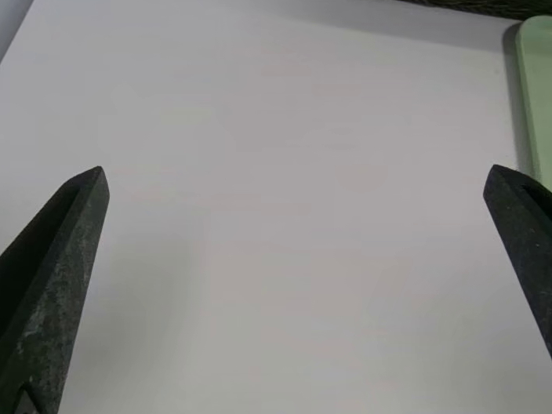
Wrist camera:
the spot at pixel column 140, row 262 vs the spot at pixel column 180, row 65 farther: spot at pixel column 180, row 65
the spot at pixel column 282, row 370 vs the spot at pixel column 112, row 161 farther: spot at pixel column 112, row 161
the spot at pixel column 140, row 262 to the spot at pixel column 200, row 274 dist (metres): 0.041
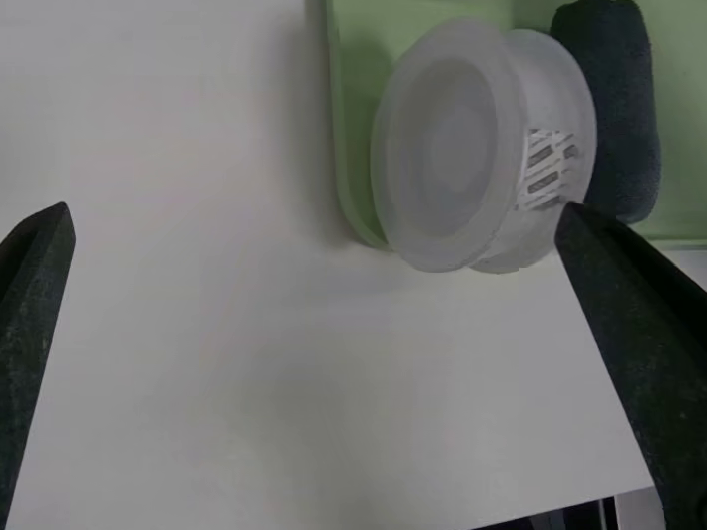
the spot at pixel column 397, row 93 vs the spot at pixel column 72, row 473 farther: spot at pixel column 397, row 93
the spot at pixel column 389, row 444 vs the spot at pixel column 184, row 75 farther: spot at pixel column 389, row 444
the spot at pixel column 397, row 93 to the spot at pixel column 346, row 29 dist (metres): 0.050
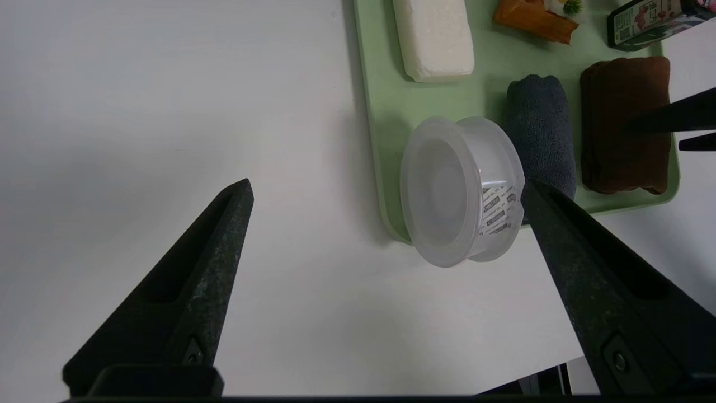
the spot at pixel column 497, row 172 vs the tray at column 372, row 112 farther: tray at column 372, row 112
the spot at pixel column 523, row 373 vs the counter at column 167, row 112 farther: spot at pixel column 523, row 373
the spot at pixel column 262, row 192 to the counter at column 167, row 112 dist (metres): 0.087
